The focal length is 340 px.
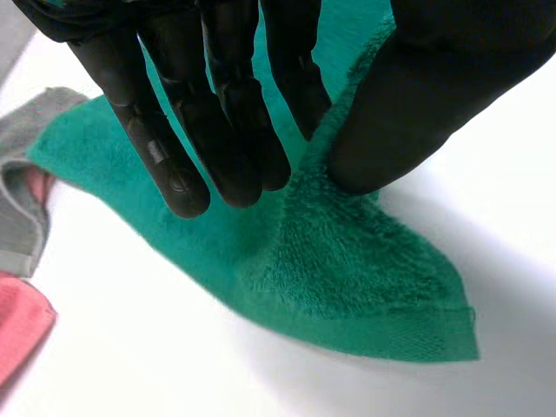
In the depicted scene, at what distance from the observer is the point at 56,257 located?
296mm

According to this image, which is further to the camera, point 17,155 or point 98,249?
point 17,155

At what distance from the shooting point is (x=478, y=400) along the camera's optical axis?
6.31 inches

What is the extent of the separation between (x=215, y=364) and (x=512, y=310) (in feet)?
0.55

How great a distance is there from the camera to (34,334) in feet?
0.90

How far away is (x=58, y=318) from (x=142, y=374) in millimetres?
97

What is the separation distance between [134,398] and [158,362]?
0.03 m

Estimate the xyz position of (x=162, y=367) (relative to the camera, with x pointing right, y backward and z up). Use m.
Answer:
(-0.076, -0.221, -0.102)

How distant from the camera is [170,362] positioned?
0.723 ft

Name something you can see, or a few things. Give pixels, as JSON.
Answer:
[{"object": "green towel", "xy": [347, 261]}]

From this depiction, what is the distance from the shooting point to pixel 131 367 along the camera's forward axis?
229 mm

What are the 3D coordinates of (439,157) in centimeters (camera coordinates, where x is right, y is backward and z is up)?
(9.7, -20.6, 3.3)

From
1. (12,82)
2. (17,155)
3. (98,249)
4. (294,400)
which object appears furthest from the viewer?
(12,82)

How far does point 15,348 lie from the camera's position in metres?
0.27

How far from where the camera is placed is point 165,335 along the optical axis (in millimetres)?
229

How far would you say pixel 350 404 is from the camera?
17.7 cm

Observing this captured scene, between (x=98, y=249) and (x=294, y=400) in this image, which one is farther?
(x=98, y=249)

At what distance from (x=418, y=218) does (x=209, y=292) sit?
0.14 meters
